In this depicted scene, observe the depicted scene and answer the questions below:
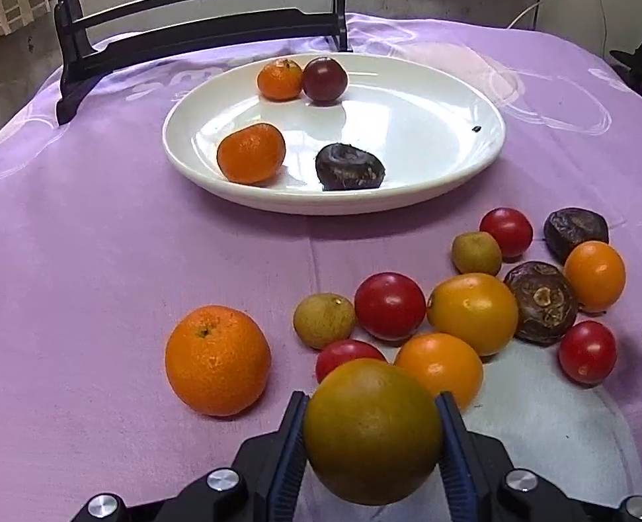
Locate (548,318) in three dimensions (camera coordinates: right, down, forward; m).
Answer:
(0.107, 0.026, 0.170)

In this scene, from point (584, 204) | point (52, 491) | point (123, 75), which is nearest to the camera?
point (52, 491)

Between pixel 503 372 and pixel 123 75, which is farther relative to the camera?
pixel 123 75

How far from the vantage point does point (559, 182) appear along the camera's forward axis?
275 mm

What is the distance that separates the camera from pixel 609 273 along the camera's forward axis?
17.3cm

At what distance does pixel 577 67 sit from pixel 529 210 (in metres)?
0.38

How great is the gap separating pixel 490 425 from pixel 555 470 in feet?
0.12

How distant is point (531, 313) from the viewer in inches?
6.78

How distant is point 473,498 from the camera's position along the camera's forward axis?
0.07 meters

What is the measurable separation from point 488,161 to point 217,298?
17.5 centimetres

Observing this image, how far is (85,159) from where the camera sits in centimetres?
31.4

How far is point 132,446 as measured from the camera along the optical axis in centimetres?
15.2

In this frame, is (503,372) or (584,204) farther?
(584,204)

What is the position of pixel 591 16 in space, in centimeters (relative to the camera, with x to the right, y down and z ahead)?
(80.2, -80.8, 89.5)

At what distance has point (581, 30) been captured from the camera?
0.94 metres

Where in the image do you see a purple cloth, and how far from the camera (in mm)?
(46,266), 229 mm

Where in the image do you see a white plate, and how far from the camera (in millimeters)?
(430, 133), 306 millimeters

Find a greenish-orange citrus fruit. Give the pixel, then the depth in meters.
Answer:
(373,431), 0.089 meters

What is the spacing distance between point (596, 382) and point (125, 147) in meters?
0.38

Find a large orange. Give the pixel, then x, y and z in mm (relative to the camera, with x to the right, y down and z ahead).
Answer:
(218, 362), at (-39, 37, 147)

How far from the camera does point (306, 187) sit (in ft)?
0.85
